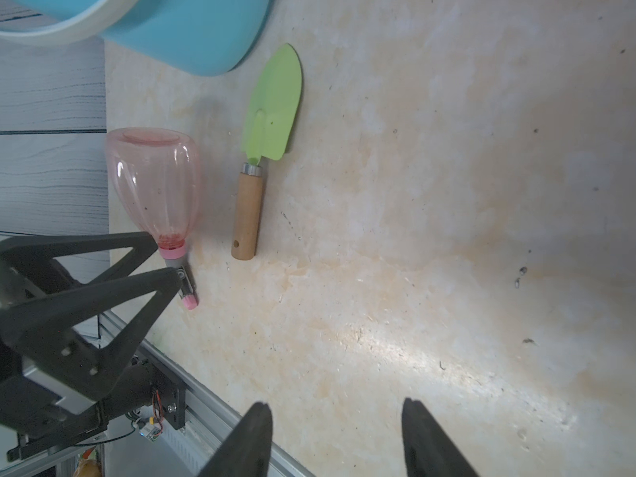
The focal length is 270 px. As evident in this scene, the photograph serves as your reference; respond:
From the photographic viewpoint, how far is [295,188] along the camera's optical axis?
0.241 metres

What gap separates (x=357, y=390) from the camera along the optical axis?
0.668 feet

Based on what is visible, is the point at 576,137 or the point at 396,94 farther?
the point at 396,94

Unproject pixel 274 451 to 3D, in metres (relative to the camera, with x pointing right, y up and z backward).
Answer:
(-0.044, -0.204, -0.269)

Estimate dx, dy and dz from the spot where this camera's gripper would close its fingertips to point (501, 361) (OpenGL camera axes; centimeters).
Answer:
(9.7, -1.0, -5.0)

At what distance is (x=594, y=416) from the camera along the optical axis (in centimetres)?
11.7

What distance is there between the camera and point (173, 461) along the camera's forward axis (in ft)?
1.350

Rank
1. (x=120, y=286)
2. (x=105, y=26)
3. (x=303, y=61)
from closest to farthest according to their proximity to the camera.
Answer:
(x=120, y=286) → (x=105, y=26) → (x=303, y=61)

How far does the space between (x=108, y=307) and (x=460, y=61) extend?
0.241 meters

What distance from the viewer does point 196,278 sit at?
1.169 feet

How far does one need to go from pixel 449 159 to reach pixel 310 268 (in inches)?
5.21

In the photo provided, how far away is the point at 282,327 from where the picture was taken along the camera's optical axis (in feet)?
0.840

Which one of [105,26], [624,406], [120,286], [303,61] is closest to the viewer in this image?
[624,406]

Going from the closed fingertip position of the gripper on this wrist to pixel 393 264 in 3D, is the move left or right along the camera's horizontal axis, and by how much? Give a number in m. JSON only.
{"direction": "right", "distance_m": 0.045}

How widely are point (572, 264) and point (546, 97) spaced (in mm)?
79

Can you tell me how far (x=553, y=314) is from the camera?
0.418 ft

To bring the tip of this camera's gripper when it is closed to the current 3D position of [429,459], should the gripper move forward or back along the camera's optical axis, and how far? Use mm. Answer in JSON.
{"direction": "back", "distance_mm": 30}

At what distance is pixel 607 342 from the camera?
11.4 cm

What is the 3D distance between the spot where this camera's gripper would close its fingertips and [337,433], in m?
0.159

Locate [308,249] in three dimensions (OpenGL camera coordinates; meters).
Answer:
(-0.007, -0.009, -0.233)

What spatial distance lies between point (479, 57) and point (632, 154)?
0.279ft

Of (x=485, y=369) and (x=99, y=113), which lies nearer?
(x=485, y=369)

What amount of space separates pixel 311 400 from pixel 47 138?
63.8 centimetres

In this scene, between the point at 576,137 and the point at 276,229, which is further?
the point at 276,229

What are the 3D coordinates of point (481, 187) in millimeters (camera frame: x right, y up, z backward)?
(94, 27, -148)

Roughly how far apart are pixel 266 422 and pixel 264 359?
0.205m

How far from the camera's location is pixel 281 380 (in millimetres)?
260
